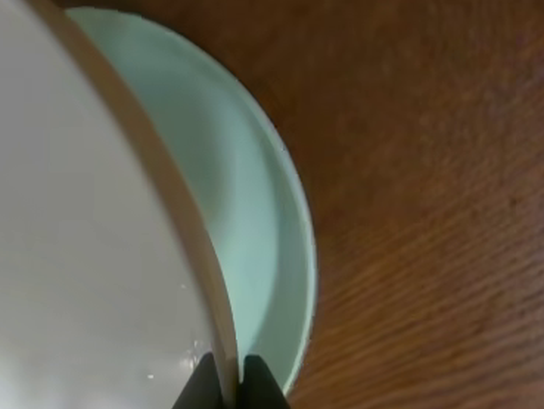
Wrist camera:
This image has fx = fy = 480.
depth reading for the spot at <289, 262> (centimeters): 17.5
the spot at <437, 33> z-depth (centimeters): 16.1
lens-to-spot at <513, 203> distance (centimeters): 16.2
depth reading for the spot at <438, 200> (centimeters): 16.8
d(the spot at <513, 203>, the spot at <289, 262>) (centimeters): 7.6
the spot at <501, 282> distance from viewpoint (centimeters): 16.6
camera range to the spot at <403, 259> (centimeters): 17.4
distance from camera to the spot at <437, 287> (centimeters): 17.2
